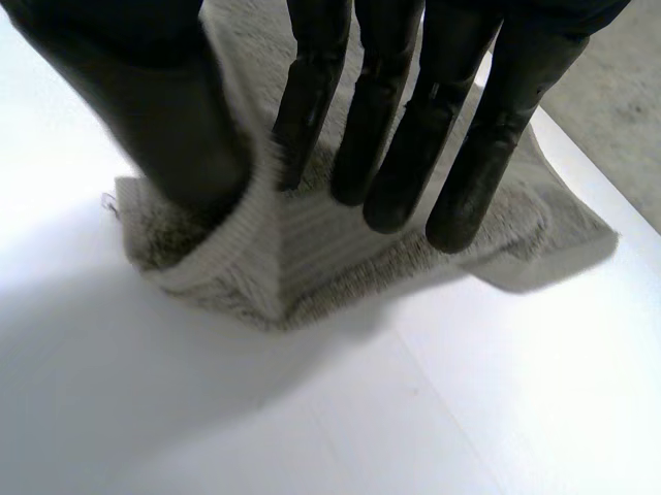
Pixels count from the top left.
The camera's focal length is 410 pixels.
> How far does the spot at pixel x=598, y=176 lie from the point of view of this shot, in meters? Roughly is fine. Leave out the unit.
0.54
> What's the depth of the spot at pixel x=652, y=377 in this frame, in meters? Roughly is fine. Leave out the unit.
0.25
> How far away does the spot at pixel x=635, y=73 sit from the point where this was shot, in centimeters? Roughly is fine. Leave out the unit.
51
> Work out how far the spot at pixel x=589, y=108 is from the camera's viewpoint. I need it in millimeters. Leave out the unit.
556
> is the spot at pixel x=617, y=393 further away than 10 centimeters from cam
yep
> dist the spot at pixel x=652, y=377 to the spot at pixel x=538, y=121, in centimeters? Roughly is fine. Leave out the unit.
40
